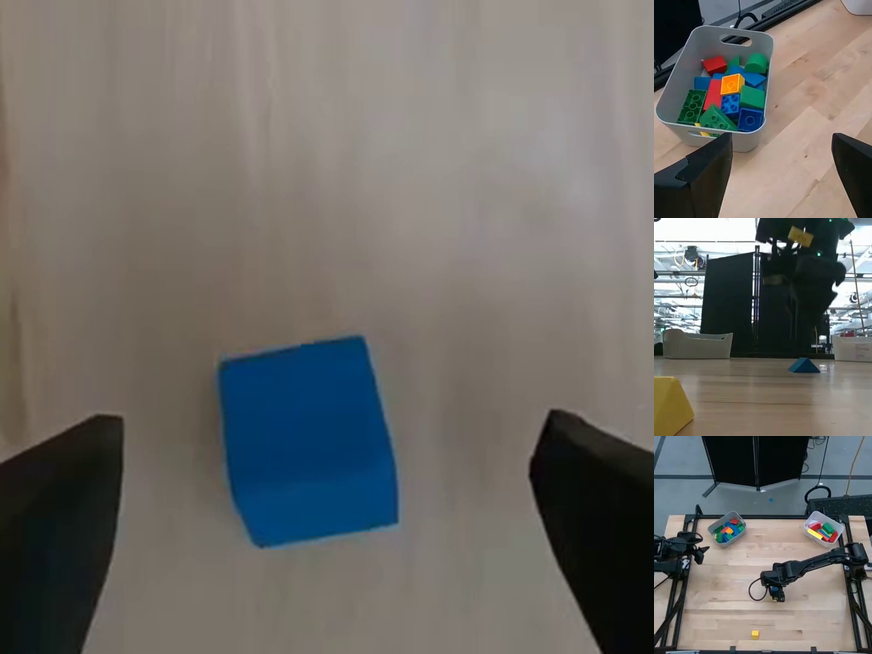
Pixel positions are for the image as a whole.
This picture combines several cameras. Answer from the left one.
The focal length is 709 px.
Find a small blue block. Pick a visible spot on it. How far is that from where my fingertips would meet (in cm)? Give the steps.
Where the fingertips would meet: pixel (335, 436), depth ≈ 10.9 cm
Small blue block: pixel (310, 441), depth ≈ 12.8 cm
Ahead = object depth − fingertip depth = 12.8 − 10.9 = 1.9 cm
Right of the fingertips ≈ -0.3 cm
Down from the fingertips ≈ 0.4 cm
Straight-line distance = √(ahead² + right² + down²) = √(1.9² + (-0.3)² + 0.4²) = 2.0 cm
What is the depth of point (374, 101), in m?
0.141
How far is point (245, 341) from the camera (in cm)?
14.6
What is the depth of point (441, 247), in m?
0.143
